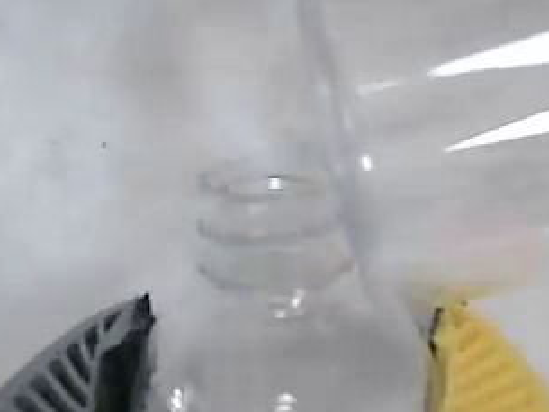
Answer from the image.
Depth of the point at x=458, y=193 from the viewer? 122 mm
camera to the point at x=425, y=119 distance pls 119 mm
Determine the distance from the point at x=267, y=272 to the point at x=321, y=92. 27 mm
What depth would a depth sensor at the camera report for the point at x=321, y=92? 119 mm
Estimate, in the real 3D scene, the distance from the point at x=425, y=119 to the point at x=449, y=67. 8 mm
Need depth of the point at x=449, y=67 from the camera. 117 mm
